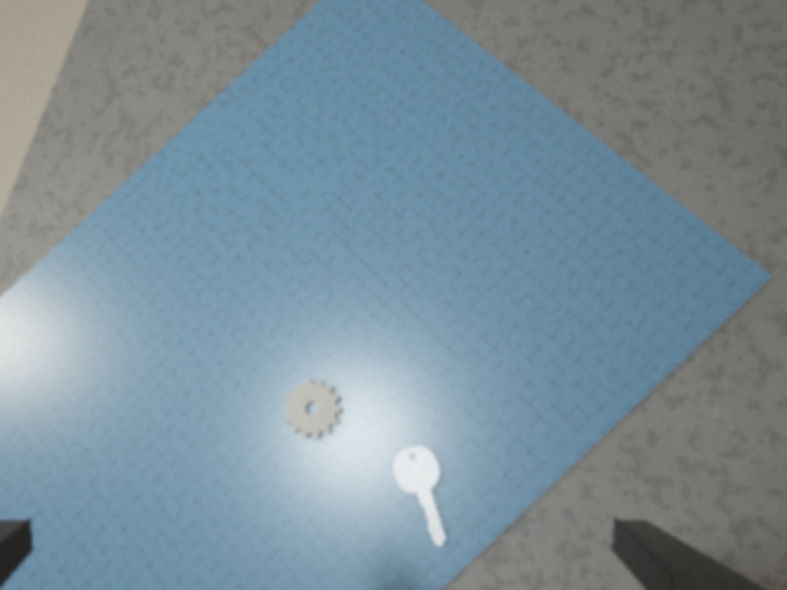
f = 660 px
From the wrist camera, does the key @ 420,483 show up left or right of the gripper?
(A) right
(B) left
A
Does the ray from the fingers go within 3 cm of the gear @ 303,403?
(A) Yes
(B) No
B
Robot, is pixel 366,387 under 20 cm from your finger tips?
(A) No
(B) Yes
A
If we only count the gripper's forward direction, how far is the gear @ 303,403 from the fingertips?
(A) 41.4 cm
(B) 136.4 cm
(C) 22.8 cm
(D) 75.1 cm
C
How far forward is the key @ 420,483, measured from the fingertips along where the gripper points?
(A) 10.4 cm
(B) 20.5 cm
B
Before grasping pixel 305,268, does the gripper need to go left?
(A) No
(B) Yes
B
